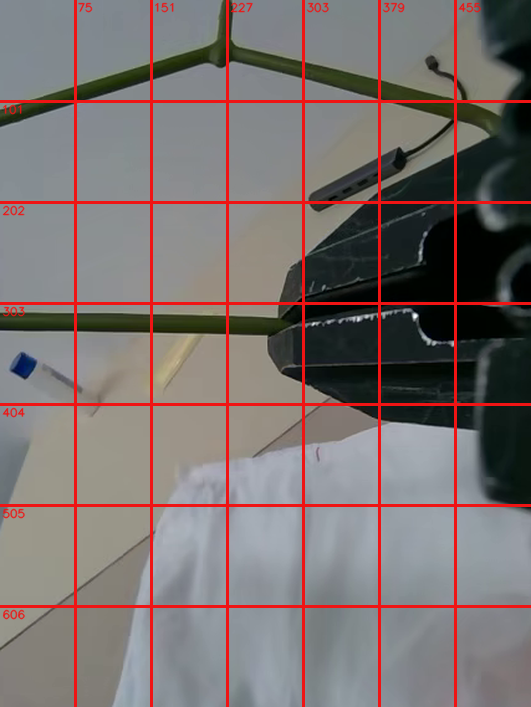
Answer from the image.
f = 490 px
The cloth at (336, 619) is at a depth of 23cm.
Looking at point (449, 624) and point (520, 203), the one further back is point (449, 624).
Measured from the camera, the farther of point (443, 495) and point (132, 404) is point (132, 404).
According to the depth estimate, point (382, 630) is 21cm from the camera.
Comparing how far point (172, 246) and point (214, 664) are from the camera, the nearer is point (214, 664).
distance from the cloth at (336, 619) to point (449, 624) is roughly 6cm
